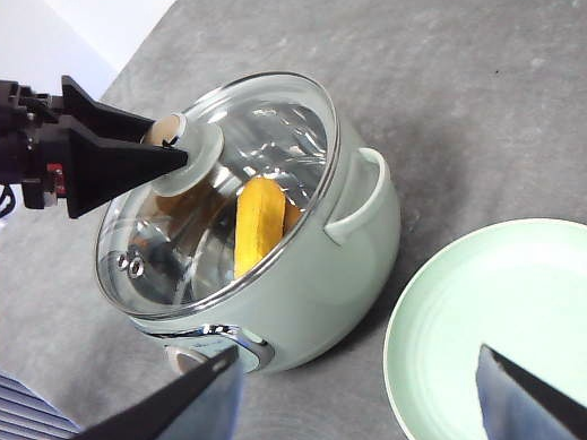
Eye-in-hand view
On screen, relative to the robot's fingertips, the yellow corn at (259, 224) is higher.
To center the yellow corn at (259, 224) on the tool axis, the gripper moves 8.6 cm left and 5.7 cm down.
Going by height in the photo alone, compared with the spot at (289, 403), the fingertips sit higher.
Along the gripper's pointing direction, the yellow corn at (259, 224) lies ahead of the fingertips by 30.3 cm.
